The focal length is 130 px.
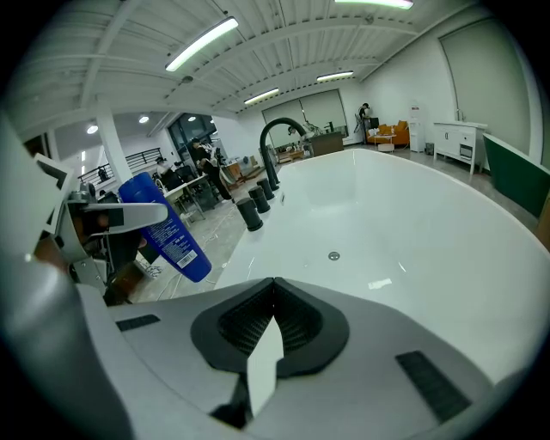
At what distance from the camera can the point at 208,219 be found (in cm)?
226.7

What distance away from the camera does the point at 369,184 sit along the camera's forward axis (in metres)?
0.804

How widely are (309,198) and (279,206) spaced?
76.9 cm

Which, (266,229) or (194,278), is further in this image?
(266,229)

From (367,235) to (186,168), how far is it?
14.322 feet

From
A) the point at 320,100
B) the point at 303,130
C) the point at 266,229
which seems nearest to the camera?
the point at 266,229

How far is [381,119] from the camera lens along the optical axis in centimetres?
331.9

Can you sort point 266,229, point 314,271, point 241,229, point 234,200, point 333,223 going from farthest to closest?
point 234,200, point 241,229, point 333,223, point 314,271, point 266,229

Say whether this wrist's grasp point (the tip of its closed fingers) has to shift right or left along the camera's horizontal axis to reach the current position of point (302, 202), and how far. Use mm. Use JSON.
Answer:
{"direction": "right", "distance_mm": 229}

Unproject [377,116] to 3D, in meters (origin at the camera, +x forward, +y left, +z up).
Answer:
(3.399, -3.766, 3.851)

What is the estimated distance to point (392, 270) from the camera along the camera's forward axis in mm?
495

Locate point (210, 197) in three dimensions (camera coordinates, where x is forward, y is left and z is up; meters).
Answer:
(2.941, 1.625, 0.519)

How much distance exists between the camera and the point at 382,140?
2853 millimetres

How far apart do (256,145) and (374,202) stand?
16.950ft

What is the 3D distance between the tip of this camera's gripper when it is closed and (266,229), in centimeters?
22.2

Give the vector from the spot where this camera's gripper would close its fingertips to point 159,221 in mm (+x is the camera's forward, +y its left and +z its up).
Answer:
(34, 154, 49)

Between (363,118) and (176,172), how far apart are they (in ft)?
21.507

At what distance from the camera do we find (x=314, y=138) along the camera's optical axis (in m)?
1.689

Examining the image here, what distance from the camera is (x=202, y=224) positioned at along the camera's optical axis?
2.153m

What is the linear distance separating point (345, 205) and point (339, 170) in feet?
1.029

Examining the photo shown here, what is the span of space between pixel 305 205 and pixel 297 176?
0.276 meters

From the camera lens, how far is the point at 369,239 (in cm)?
70.3

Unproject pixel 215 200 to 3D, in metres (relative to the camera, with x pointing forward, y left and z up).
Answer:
(3.088, 1.580, 0.452)

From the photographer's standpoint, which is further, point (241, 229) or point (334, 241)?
point (241, 229)

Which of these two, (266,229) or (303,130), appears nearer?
(266,229)

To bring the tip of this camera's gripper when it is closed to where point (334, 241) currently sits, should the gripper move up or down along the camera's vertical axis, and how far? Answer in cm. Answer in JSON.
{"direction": "down", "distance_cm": 9.9}

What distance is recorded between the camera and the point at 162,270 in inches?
50.70
